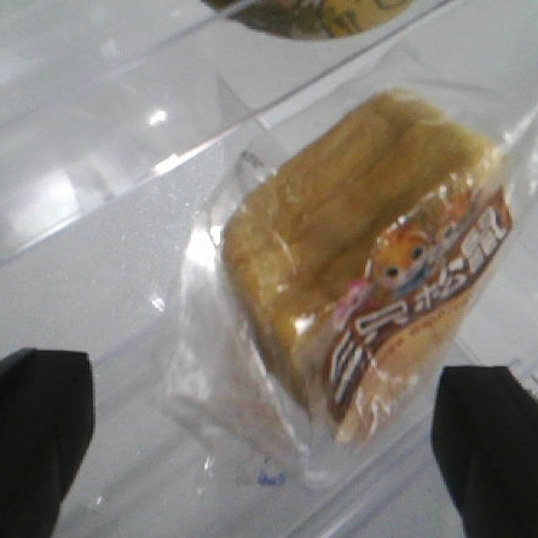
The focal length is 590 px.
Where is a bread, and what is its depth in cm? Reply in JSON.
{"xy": [358, 224], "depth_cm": 13.0}
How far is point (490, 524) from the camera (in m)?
0.082
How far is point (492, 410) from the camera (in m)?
0.095
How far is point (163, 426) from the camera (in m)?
0.282
